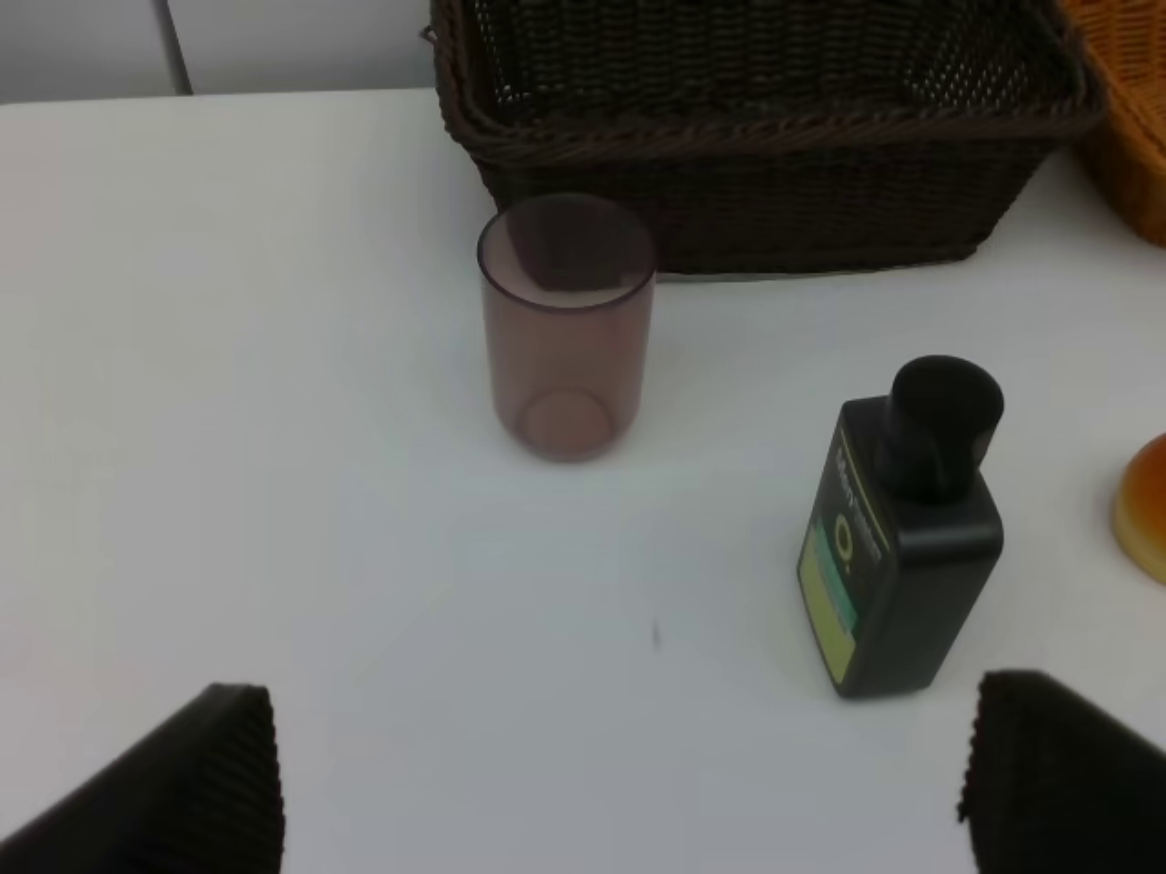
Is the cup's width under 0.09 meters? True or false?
true
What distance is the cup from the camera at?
It's 0.403 meters away.
